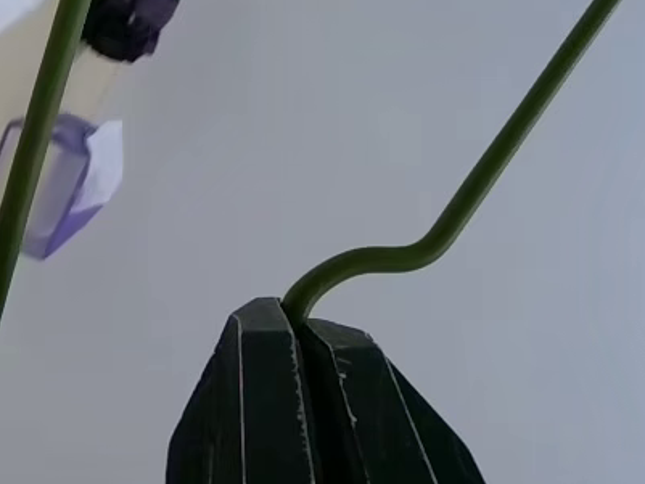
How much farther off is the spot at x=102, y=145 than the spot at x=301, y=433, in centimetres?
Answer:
40.0 cm
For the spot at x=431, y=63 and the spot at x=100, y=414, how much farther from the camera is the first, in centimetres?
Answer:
16.9 cm
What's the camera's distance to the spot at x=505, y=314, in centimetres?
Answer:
63.5 cm
